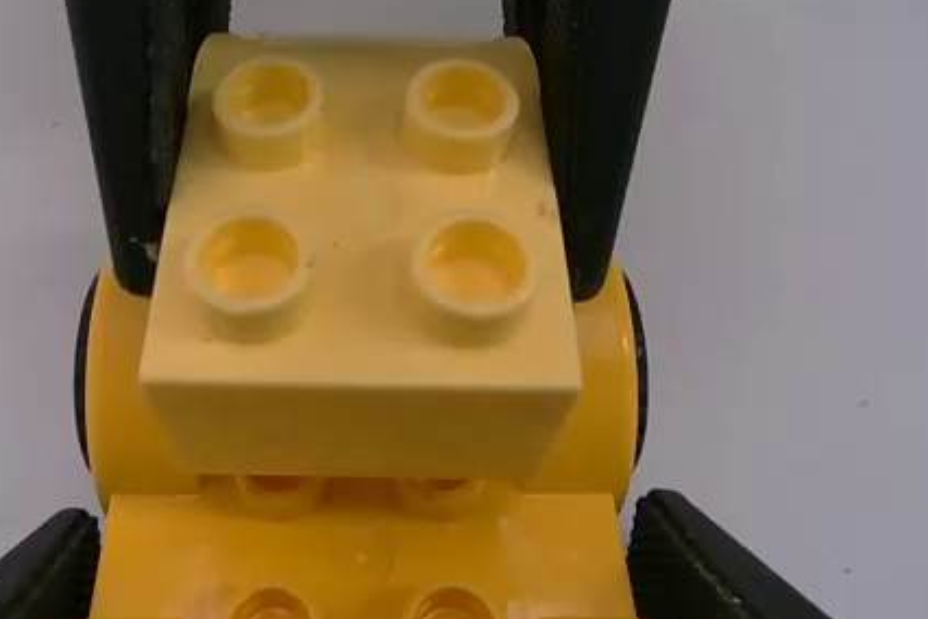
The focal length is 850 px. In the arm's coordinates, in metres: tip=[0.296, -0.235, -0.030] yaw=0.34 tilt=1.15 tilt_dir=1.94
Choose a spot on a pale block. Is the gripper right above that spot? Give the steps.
Pale block: pixel (362, 223)
Spot straight below the gripper: (356, 550)
Error right in the image ≈ 0.003 m
Error up in the image ≈ 0.013 m
Image right, in the arm's axes = (cos(yaw), sin(yaw)) = (cos(0.34), sin(0.34)) = (0.943, 0.333)
Image up, in the arm's axes = (-sin(yaw), cos(yaw)) = (-0.333, 0.943)
Move = error right × image right + error up × image up = 0.003 × (0.943, 0.333) + 0.013 × (-0.333, 0.943) = (-0.002, 0.013) m
Goal = tip + move = (0.296, -0.235) + (-0.002, 0.013) = (0.294, -0.222) m
Distance to move = √((-0.002)² + 0.013²) = 0.013 m
Lined up (within 0.02 m)? 0.013 < 0.02, so yes
